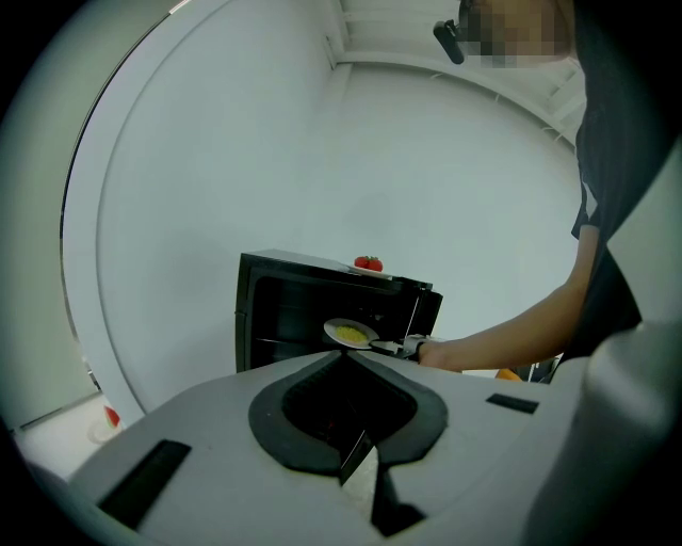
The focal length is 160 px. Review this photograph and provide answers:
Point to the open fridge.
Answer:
(288,308)

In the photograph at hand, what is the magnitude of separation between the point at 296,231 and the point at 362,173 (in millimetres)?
591

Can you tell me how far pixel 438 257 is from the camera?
3.162 ft

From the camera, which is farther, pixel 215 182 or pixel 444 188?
pixel 444 188

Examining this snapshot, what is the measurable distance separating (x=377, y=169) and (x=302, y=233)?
663 millimetres

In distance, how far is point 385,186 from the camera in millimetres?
954

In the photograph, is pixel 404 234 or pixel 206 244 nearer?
pixel 206 244

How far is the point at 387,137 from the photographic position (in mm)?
911

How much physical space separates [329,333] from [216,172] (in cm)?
69.6

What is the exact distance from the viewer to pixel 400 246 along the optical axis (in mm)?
985

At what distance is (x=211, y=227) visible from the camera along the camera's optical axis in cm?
50.7

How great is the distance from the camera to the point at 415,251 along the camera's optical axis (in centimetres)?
97.8

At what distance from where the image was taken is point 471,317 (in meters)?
0.969

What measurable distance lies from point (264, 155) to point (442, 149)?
3.797 ft

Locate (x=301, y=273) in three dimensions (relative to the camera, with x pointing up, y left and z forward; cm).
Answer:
(-0.4, 7.9, 29.0)

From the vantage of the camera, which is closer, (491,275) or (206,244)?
(206,244)

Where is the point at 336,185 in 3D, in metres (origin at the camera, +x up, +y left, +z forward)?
(0.567, 0.051, 0.977)

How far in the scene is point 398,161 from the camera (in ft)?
3.039
